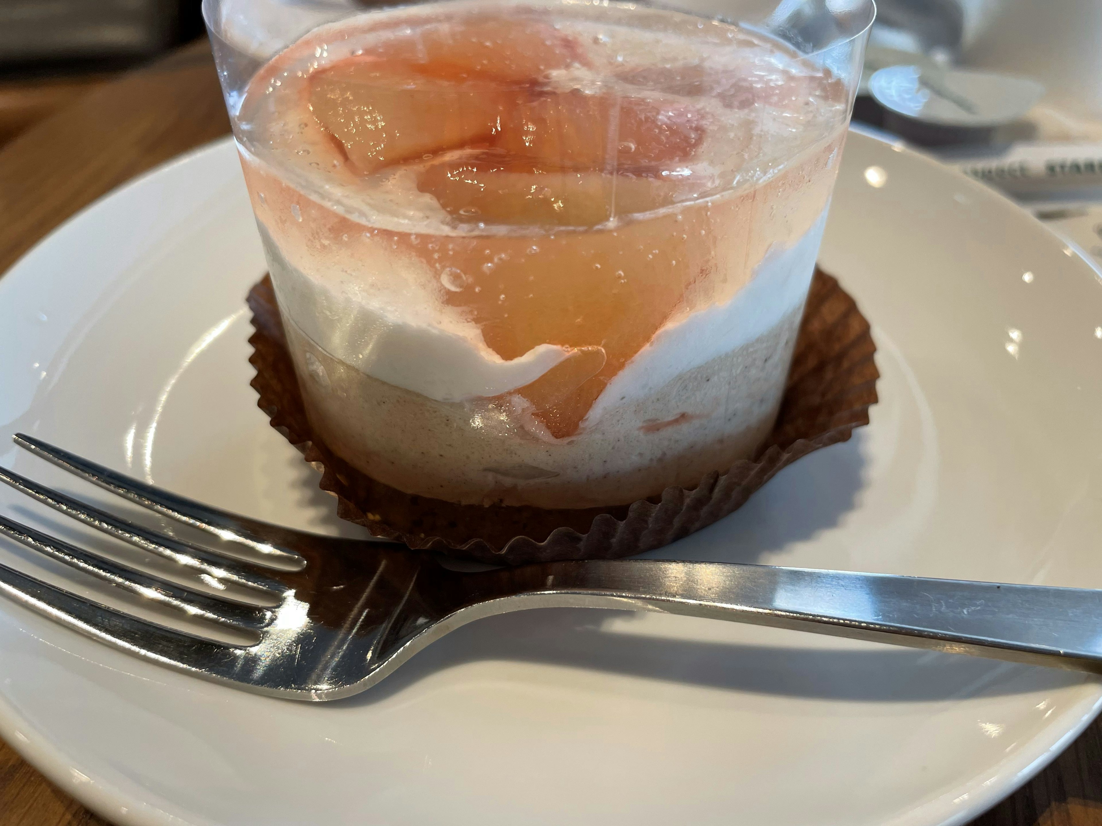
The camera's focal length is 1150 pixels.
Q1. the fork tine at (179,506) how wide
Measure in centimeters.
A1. Somewhere near 0.3 cm.

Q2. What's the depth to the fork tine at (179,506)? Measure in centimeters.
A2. The fork tine at (179,506) sits about 14.6 cm away.

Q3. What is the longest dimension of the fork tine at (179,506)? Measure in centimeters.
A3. That's around 4.0 cm.

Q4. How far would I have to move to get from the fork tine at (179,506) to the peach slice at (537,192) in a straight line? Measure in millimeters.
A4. Estimated: 62 mm.

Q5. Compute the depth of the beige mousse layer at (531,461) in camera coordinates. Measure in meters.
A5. Roughly 0.139 m from the viewpoint.

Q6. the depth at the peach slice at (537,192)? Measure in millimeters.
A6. Depth: 123 mm.

